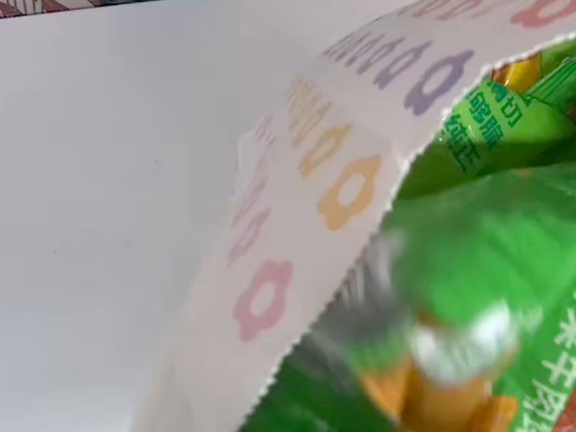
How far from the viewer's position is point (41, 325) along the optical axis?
1.273 ft

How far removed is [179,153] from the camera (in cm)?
44.0

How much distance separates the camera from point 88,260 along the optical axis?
1.330 feet

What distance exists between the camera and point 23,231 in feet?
1.360

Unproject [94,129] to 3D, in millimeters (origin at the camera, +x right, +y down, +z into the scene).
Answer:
(-125, -54, 447)

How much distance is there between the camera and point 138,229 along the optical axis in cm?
41.4

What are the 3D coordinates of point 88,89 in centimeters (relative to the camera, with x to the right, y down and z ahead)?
(-13.2, -8.3, 46.2)

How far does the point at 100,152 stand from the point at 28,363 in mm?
136

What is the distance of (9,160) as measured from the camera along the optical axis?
1.431 ft

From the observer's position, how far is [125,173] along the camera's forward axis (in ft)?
1.418

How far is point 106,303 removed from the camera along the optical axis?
15.47 inches

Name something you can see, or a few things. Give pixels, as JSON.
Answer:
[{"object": "blurred green packet", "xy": [416, 377]}]
